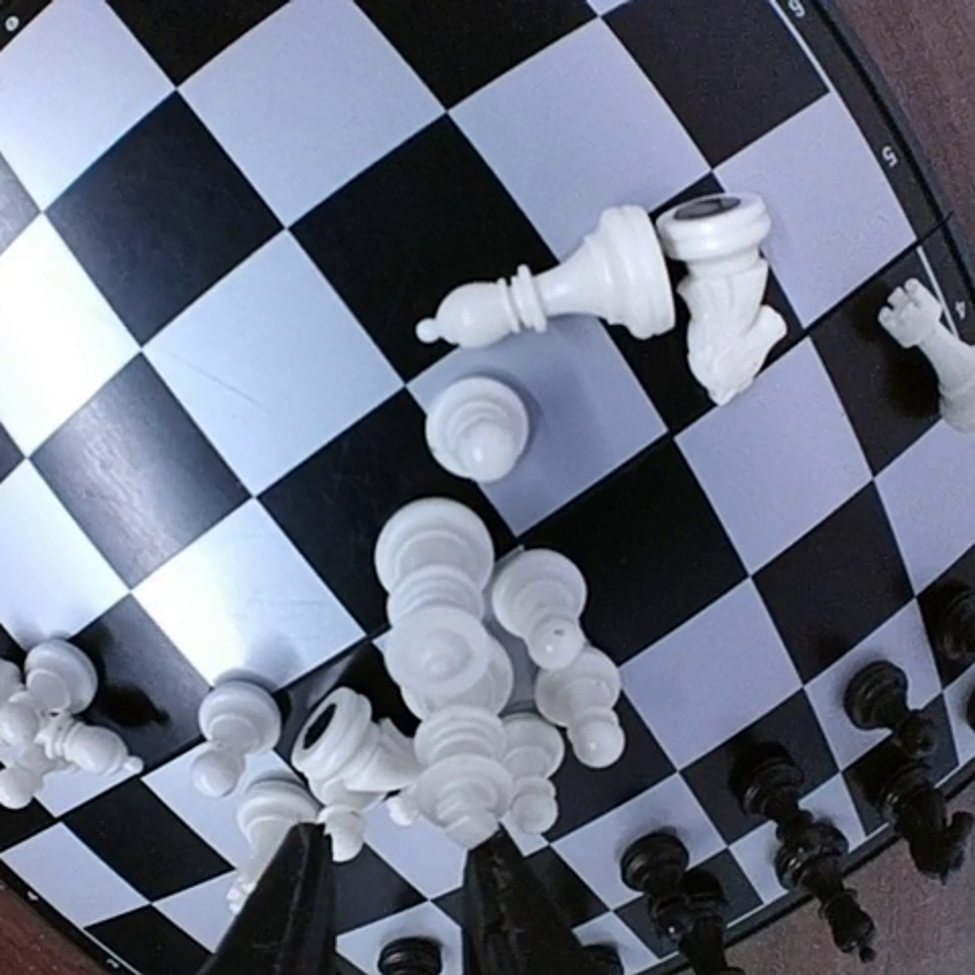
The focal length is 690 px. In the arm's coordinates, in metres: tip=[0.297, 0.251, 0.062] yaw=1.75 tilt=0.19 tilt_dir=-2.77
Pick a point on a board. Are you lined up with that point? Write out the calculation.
Board: at (84, 376)
Where the gripper would land: (401, 766)
Offset right in the picture ~ -0.054 m
Offset up in the picture ~ 0.068 m
Picture right, in the arm's axes = (cos(yaw), sin(yaw)) = (cos(1.75), sin(1.75)) = (-0.178, 0.984)
Picture up, in the arm's axes = (-sin(yaw), cos(yaw)) = (-0.984, -0.178)
Move = offset right * picture right + offset up * picture up = -0.054 * (-0.178, 0.984) + 0.068 * (-0.984, -0.178) = (-0.057, -0.065) m
Target = tip + move = (0.297, 0.251) + (-0.057, -0.065) = (0.240, 0.186) m
Length of the move = sqrt((-0.057)**2 + (-0.065)**2) = 0.086 m
Lined up (within 0.02 m)? 0.086 >= 0.02, so no
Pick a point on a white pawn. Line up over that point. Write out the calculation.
White pawn: at (238, 711)
Where the gripper would land: (401, 766)
Offset right in the picture ~ -0.029 m
Offset up in the picture ~ 0.007 m
Picture right, in the arm's axes = (cos(yaw), sin(yaw)) = (cos(1.75), sin(1.75)) = (-0.178, 0.984)
Picture up, in the arm's axes = (-sin(yaw), cos(yaw)) = (-0.984, -0.178)
Move = offset right * picture right + offset up * picture up = -0.029 * (-0.178, 0.984) + 0.007 * (-0.984, -0.178) = (-0.002, -0.030) m
Target = tip + move = (0.297, 0.251) + (-0.002, -0.030) = (0.295, 0.221) m
Length of the move = sqrt((-0.002)**2 + (-0.030)**2) = 0.030 m
Lined up before the move (within 0.02 m)? 0.030 >= 0.02, so no
